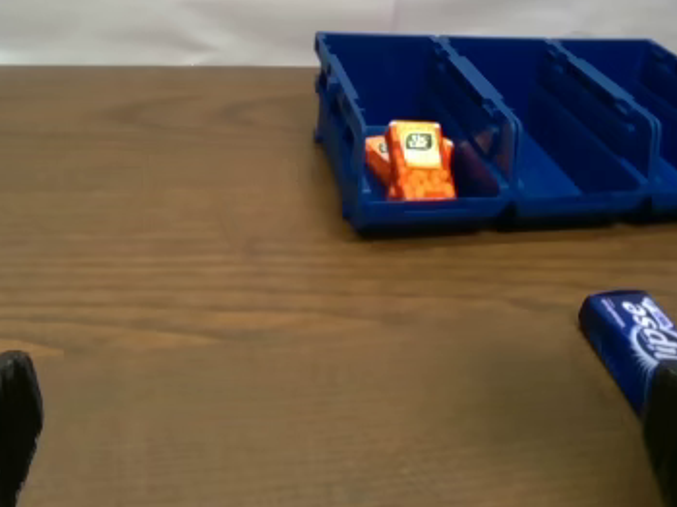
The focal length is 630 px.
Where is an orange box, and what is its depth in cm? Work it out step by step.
Pixel: (412, 136)
Opposite edges: (389, 160), (449, 160)
Apparent size = 449 - 389 = 60 px
True size ≈ 4.0 cm
Distance = focal length * true size / apparent size = 630 * 4.0 / 60 = 42.0 cm
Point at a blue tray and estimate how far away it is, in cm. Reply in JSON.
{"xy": [559, 115], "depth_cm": 49.4}
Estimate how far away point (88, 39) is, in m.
0.578
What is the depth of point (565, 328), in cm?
35.1
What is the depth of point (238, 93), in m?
0.566
